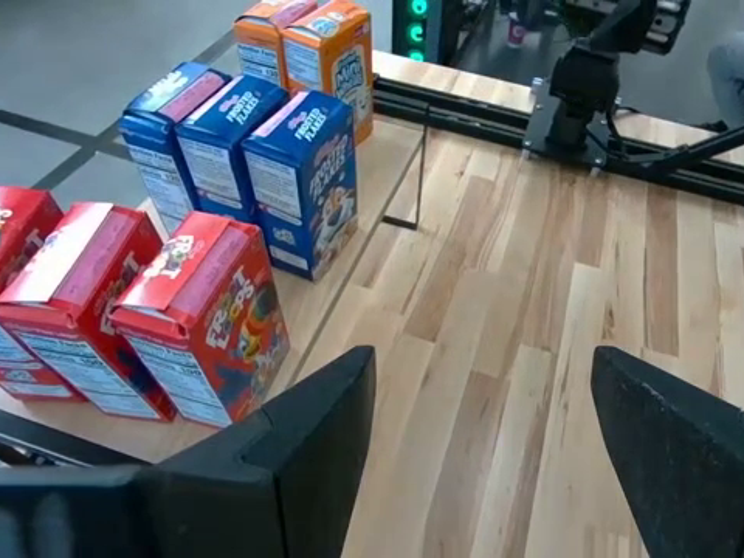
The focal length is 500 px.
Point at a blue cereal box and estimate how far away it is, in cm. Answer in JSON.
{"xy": [303, 144], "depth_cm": 31.4}
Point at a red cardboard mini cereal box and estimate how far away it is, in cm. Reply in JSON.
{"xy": [2, 217], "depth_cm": 25.3}
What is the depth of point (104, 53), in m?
2.396
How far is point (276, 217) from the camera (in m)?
0.352
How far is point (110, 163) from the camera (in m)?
1.912
